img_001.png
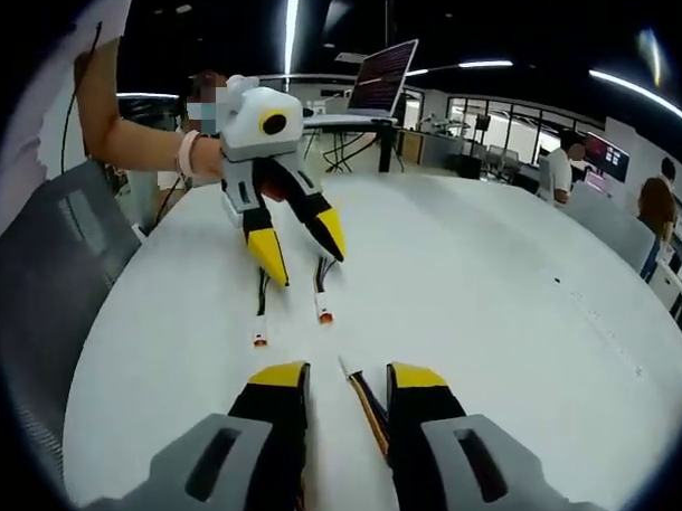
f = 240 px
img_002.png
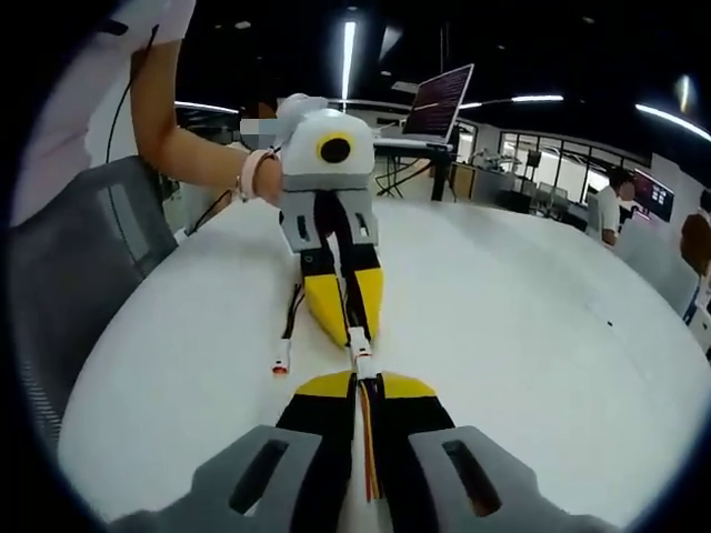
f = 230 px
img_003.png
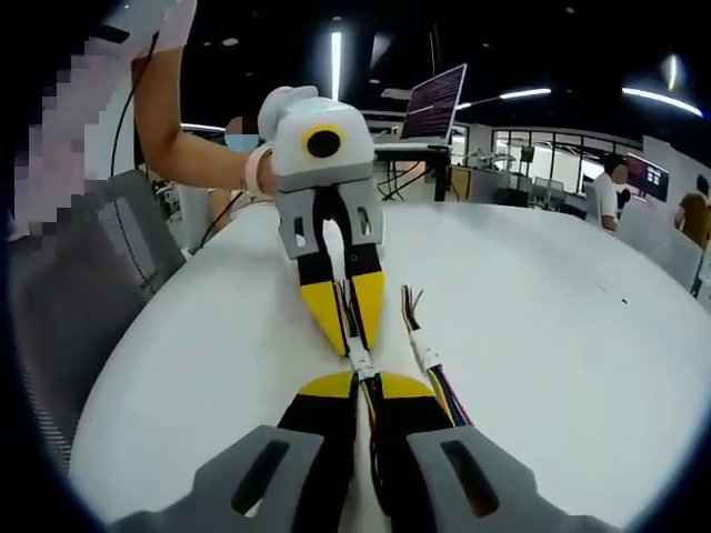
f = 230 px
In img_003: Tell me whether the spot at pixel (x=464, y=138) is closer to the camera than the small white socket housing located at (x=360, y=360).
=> No.
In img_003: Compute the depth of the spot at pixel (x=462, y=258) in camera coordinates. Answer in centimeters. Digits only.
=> 28.0
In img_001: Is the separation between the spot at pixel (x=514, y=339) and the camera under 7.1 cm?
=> No.
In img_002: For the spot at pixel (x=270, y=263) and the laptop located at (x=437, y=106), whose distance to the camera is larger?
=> laptop located at (x=437, y=106)
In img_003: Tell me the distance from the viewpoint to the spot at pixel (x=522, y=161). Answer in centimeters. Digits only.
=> 349.6
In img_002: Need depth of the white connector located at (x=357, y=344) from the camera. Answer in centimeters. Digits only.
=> 15.1
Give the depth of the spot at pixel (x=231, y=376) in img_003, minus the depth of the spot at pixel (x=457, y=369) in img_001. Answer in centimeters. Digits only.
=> -2.2
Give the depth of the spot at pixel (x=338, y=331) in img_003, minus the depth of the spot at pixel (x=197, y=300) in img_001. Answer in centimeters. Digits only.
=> -5.4
